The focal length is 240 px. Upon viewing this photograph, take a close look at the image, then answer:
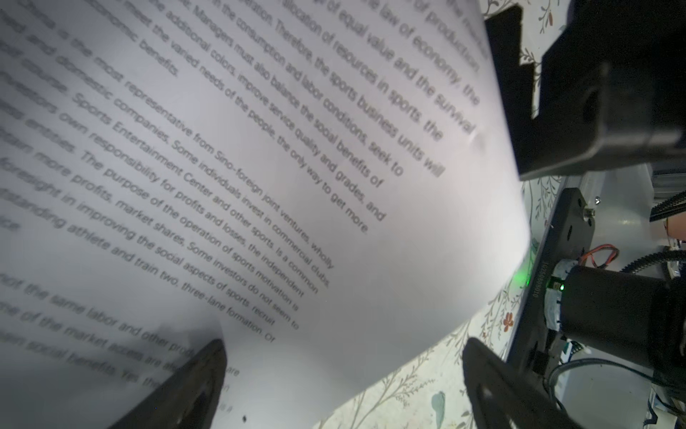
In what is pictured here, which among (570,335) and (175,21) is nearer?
(175,21)

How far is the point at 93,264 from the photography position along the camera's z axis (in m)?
0.08

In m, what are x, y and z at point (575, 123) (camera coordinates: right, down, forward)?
(0.063, -0.023, 0.065)

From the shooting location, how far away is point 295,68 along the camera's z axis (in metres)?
0.07

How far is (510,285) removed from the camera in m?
0.20

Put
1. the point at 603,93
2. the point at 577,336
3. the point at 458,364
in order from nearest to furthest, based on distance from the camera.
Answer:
the point at 603,93 < the point at 458,364 < the point at 577,336

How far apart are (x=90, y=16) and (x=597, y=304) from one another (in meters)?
0.32

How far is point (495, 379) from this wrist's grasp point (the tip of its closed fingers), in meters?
0.05

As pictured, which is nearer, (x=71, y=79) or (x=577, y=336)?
(x=71, y=79)

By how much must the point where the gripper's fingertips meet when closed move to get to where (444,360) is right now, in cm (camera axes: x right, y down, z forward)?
(7.0, 4.2, 7.0)

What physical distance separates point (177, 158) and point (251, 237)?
36 mm

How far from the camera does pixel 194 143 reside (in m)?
0.08

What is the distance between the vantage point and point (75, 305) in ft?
0.26

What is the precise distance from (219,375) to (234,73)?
0.325 ft

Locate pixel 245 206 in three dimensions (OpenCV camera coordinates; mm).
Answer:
(-37, -3, 92)

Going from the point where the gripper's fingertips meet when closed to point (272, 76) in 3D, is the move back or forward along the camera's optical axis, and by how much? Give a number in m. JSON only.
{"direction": "back", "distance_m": 0.018}

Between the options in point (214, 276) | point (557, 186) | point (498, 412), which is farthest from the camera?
point (557, 186)

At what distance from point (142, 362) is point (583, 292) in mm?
291

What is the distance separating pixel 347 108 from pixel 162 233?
7.9 centimetres

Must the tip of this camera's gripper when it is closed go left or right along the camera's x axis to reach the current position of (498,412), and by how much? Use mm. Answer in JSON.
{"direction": "right", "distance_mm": 51}

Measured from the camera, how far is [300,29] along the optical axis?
7.4 centimetres

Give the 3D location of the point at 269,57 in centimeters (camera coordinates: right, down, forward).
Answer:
(-2.3, -4.6, 7.5)

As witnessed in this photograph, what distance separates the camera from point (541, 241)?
22.4 cm

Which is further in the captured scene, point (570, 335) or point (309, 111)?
point (570, 335)

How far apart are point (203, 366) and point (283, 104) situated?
0.278ft

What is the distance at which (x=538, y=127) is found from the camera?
0.262 ft

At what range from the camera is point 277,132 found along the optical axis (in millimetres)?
81
